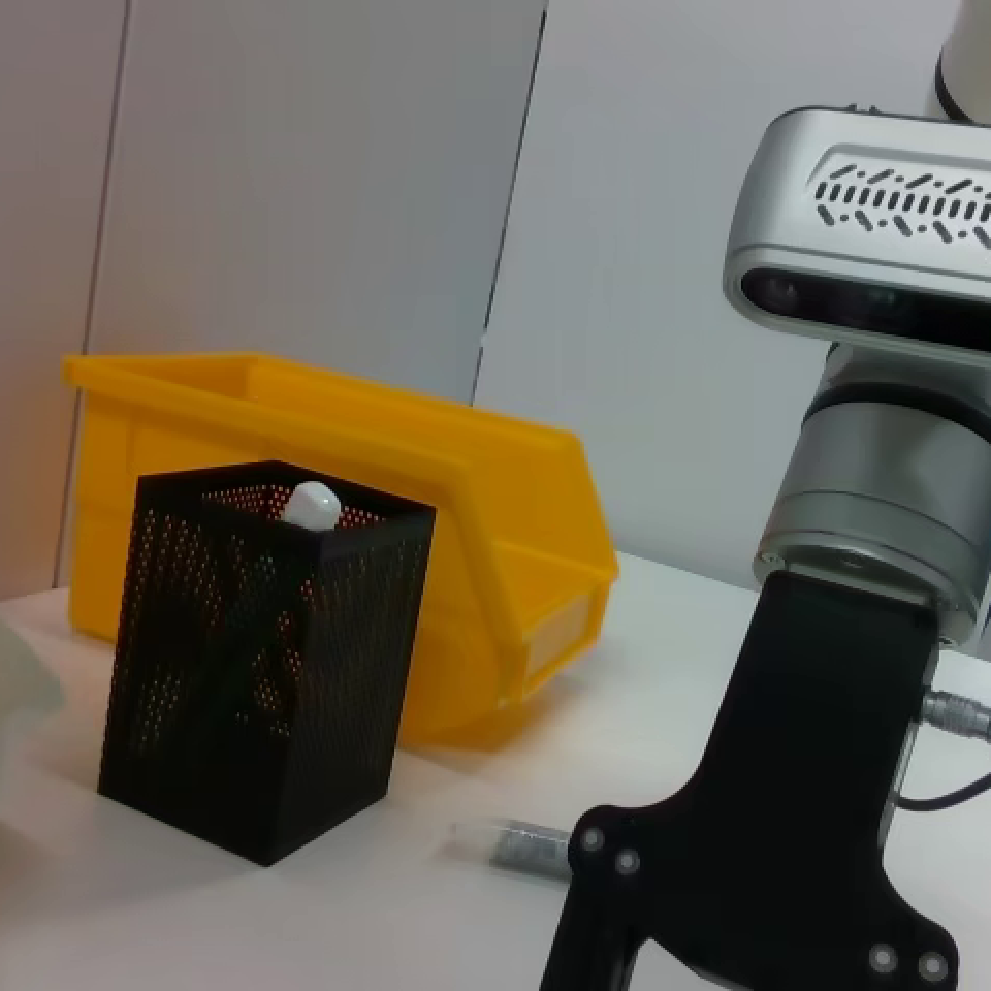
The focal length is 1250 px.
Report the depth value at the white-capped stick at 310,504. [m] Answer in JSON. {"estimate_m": 0.376}
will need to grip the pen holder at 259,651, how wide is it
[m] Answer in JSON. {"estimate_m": 0.097}
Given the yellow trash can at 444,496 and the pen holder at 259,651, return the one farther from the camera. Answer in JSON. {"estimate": "yellow trash can"}
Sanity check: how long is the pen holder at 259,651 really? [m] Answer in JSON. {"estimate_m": 0.137}
